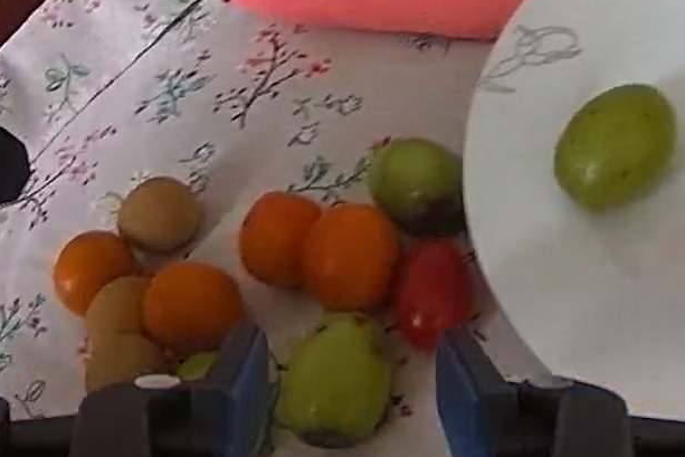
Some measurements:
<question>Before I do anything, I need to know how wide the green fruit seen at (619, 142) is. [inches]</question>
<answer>Around 1.4 inches.</answer>
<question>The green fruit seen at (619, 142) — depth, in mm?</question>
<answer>Around 206 millimeters.</answer>
